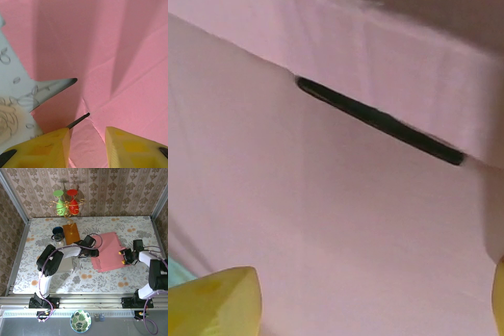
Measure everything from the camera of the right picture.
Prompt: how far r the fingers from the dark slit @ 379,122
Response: 38 millimeters in a straight line.

